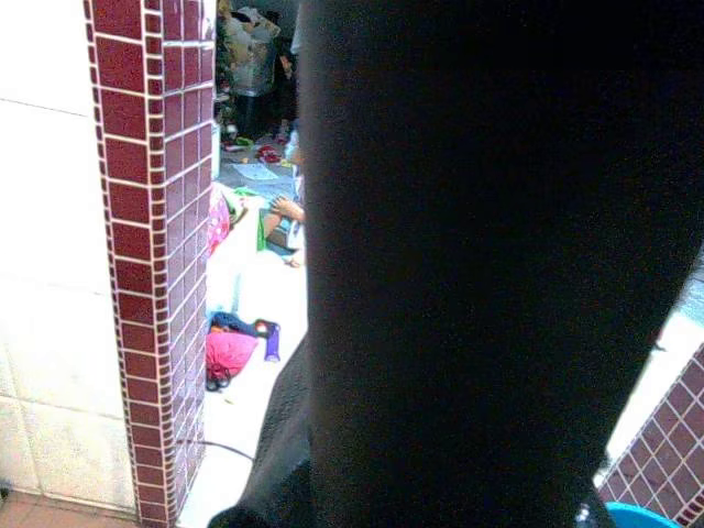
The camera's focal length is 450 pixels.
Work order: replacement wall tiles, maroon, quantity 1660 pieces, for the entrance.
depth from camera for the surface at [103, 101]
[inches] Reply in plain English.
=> That's 18.1 inches.
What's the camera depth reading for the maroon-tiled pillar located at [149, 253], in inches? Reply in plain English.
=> Roughly 21.0 inches from the viewpoint.
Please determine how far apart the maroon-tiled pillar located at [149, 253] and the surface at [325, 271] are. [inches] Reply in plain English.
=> Close to 20.8 inches.
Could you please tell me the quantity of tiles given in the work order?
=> 1660 pieces
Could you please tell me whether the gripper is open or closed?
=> It can't be told from this photo.
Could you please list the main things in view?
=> A large dark shape, maroon tiles, a pale wall, a pink item, a purple item, part of a person and a bit of something bright blue.
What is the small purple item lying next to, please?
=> A bright pink item.
